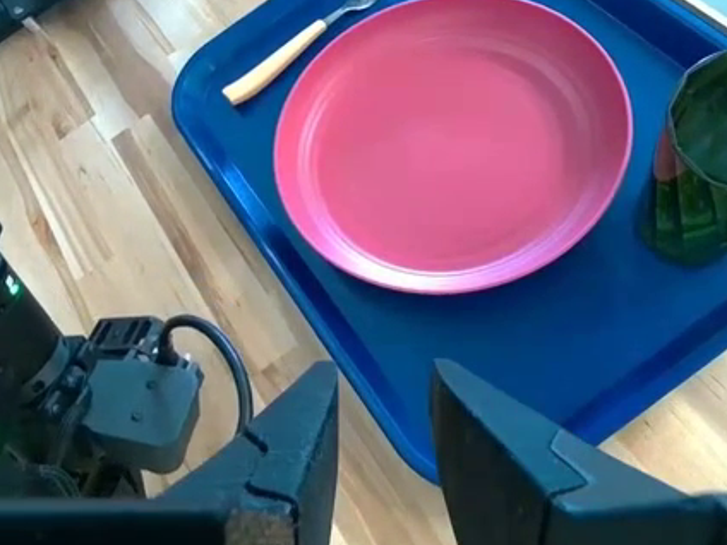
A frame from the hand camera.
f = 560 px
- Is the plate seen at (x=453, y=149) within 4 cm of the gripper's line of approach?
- No
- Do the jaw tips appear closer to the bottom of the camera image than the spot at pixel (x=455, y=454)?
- No
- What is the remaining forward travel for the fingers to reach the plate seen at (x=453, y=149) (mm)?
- Around 338 mm
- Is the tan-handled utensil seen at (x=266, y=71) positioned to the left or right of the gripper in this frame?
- Left
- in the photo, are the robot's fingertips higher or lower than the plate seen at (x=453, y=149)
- Lower
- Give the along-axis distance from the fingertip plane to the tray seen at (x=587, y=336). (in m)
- Around 0.234 m
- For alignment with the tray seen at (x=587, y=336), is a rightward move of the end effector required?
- Yes
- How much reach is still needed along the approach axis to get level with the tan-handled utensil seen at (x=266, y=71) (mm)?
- Around 429 mm
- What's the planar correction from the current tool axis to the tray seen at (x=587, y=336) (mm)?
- Right: 153 mm / down: 102 mm
